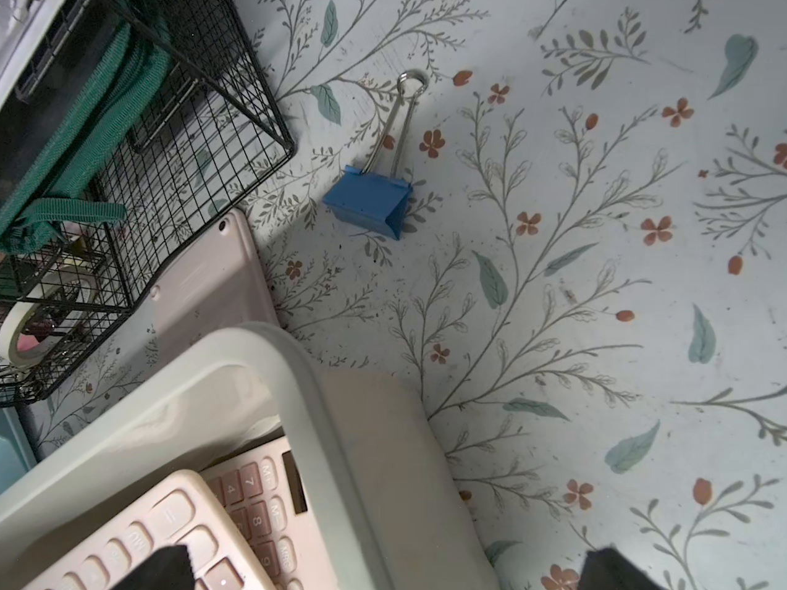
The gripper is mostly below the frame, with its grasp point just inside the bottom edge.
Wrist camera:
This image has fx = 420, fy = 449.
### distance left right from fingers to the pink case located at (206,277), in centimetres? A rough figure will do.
15 cm to the left

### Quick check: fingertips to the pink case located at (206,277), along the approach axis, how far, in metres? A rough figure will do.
about 0.25 m

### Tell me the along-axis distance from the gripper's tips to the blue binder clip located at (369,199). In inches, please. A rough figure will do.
about 8 in

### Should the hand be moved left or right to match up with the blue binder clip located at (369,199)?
left

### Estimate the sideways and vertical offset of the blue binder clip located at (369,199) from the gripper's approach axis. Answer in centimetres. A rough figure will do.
1 cm to the left; 4 cm up

